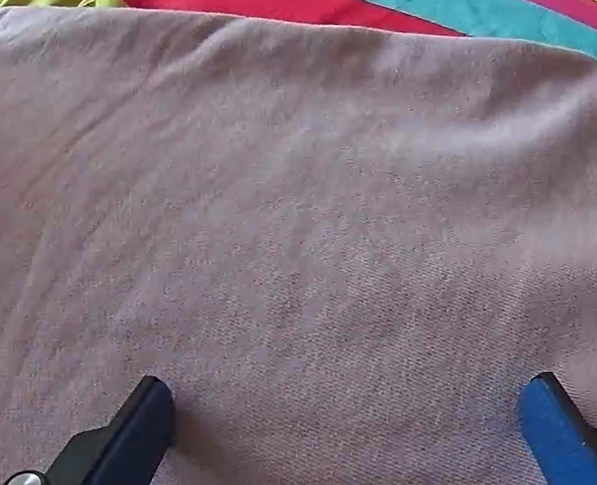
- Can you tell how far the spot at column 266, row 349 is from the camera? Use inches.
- ~4.8in
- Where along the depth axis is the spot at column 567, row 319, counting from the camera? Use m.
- ~0.118m
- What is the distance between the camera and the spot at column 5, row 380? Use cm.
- ~12.1cm
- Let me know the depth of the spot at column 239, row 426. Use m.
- ~0.111m
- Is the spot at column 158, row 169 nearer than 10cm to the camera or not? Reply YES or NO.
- NO
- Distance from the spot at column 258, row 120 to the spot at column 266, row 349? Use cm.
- ~8.2cm
